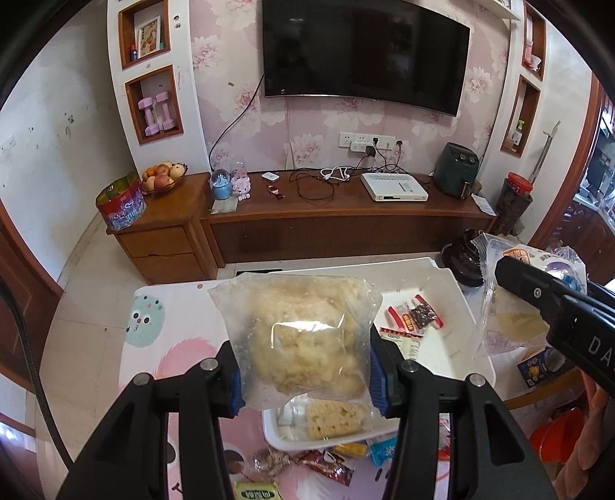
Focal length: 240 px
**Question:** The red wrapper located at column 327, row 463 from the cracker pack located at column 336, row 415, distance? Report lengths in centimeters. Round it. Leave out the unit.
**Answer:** 7

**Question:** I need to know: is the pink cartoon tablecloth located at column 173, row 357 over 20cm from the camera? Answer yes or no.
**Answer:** yes

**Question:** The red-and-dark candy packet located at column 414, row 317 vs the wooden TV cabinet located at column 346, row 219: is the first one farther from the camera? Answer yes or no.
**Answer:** no

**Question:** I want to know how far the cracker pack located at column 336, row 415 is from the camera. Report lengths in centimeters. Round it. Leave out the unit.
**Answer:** 24

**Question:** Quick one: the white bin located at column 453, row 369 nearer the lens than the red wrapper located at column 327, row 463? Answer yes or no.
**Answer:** no

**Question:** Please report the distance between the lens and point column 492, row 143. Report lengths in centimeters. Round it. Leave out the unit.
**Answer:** 108

